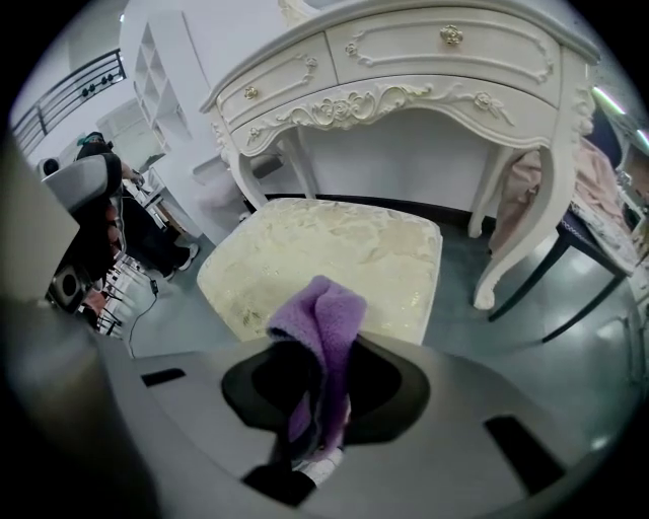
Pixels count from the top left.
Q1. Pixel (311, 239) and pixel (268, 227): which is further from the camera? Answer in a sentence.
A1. Pixel (268, 227) is deeper.

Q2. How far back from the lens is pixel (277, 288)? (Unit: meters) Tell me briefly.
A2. Maybe 0.163 meters.

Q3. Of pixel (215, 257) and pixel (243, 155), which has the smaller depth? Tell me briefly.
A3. Going with pixel (215, 257).

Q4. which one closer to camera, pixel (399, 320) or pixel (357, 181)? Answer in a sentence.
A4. That would be pixel (399, 320).

